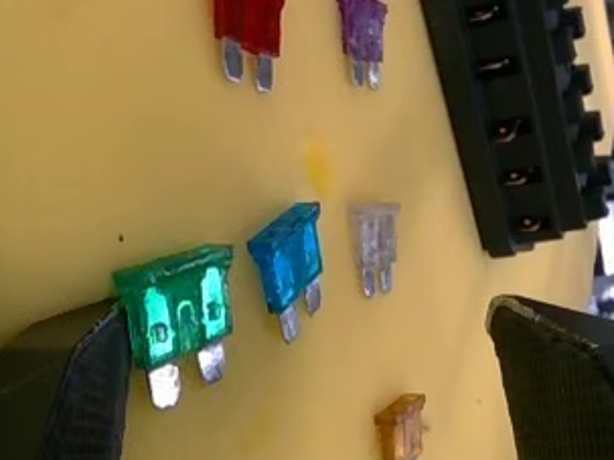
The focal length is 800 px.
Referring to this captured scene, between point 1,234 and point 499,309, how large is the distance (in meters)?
0.06

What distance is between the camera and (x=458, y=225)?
0.22 metres

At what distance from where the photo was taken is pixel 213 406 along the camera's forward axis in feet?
0.36

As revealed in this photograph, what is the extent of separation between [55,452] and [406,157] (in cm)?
13.8

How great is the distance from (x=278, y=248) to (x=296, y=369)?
0.02 meters

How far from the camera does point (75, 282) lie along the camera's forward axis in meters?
0.09

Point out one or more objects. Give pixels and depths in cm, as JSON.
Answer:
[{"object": "green fuse", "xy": [175, 309], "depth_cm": 9.6}]

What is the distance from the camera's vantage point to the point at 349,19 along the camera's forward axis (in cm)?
16.2

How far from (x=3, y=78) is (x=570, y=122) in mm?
178

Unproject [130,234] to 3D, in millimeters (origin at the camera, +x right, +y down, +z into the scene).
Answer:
(-22, 0, 97)

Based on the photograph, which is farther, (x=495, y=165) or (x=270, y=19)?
(x=495, y=165)

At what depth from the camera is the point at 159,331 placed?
0.307ft

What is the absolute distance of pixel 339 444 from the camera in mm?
139

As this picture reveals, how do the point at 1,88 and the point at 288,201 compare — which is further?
the point at 288,201

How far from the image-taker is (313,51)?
0.15 m

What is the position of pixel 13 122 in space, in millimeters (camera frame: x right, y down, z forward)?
(-31, -11, 81)

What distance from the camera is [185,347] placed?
98 mm

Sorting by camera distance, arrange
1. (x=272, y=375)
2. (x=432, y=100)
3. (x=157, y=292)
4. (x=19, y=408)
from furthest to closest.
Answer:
1. (x=432, y=100)
2. (x=272, y=375)
3. (x=157, y=292)
4. (x=19, y=408)
